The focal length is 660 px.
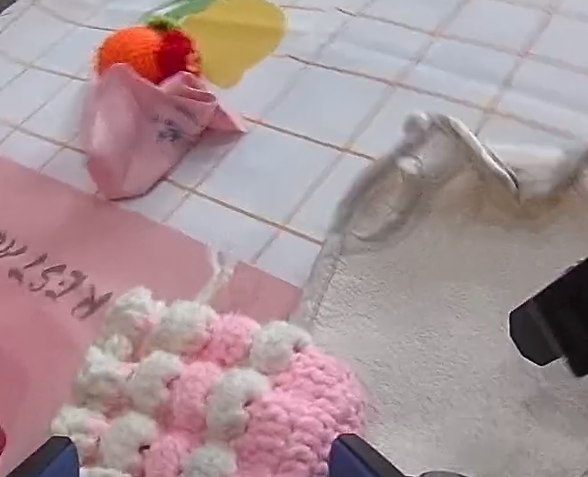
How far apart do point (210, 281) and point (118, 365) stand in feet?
0.226

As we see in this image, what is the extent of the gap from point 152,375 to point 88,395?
2.4cm

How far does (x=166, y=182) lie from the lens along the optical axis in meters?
0.296

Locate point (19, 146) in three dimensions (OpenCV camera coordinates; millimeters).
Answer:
(-153, -54, 348)

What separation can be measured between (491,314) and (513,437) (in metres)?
0.043

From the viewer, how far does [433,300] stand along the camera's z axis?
0.218 metres

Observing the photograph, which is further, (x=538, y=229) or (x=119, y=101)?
(x=119, y=101)

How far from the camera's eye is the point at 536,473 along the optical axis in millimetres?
173

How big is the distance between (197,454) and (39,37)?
35.8cm

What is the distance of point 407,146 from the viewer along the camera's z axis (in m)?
0.241

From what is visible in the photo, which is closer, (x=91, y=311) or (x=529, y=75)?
(x=91, y=311)

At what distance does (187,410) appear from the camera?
0.572 feet

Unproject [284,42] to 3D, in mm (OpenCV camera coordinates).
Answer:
(-3, -108, 352)

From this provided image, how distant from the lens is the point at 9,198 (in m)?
0.319

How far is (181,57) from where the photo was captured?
0.318 metres

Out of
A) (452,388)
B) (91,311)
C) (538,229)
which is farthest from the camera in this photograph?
(91,311)

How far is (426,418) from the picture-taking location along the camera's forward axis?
0.633 ft

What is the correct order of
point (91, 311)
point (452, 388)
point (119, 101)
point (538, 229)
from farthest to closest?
point (119, 101) → point (91, 311) → point (538, 229) → point (452, 388)

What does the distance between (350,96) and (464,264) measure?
0.389 feet

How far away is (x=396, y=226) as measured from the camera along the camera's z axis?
238 mm

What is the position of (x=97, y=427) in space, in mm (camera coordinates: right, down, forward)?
(-57, 55, 182)

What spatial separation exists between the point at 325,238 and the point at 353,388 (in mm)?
89

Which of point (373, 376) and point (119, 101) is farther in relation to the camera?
point (119, 101)
